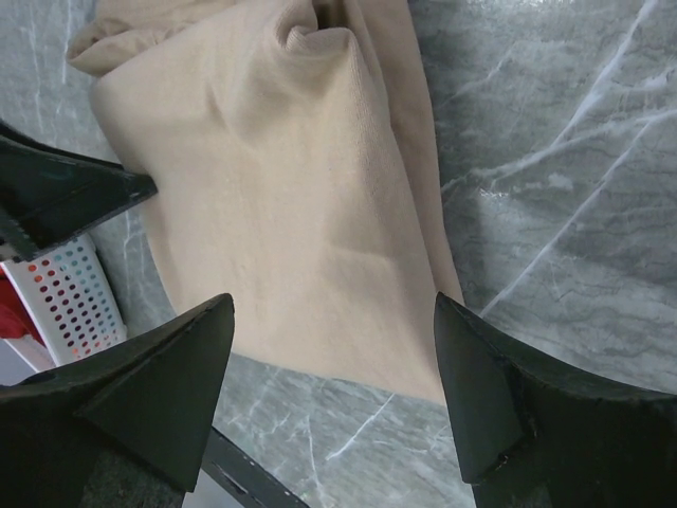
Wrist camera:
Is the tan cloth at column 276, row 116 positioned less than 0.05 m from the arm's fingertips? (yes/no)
no
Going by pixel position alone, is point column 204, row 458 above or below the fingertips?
below
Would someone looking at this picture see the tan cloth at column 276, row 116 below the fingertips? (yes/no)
no
